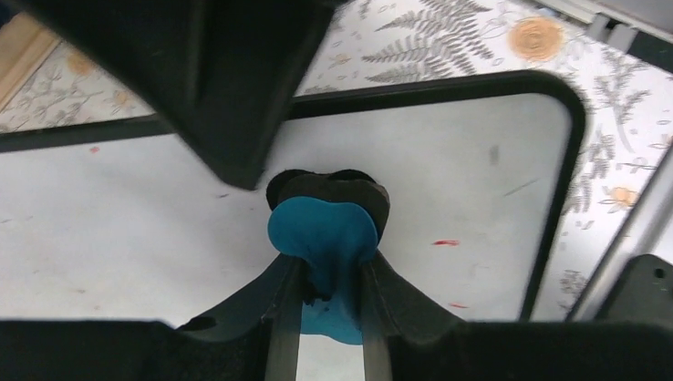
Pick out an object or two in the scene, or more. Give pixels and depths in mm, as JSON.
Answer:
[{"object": "blue eraser", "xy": [321, 229], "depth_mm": 118}]

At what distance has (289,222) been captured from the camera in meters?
0.119

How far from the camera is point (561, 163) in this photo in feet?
0.407

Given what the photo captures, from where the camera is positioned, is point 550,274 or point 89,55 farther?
point 550,274

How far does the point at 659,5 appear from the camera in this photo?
32.2cm

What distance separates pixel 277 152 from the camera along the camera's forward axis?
12.8cm

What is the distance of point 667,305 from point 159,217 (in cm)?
30.2

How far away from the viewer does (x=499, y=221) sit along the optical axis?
143 millimetres

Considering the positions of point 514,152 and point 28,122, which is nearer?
point 514,152

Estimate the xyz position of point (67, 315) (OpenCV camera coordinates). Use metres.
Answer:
(-0.134, 0.062, 0.194)

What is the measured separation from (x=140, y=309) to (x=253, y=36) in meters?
0.162

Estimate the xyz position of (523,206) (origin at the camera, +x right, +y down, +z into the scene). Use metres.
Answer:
(0.066, 0.006, 0.137)

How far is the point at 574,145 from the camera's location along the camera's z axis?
0.119 meters

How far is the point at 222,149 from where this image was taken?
114mm

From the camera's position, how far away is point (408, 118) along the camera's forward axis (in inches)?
4.65

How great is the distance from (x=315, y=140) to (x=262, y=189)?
1.13 inches

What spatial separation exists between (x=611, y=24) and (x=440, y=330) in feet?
1.202

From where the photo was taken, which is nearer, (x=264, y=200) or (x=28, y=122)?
(x=264, y=200)
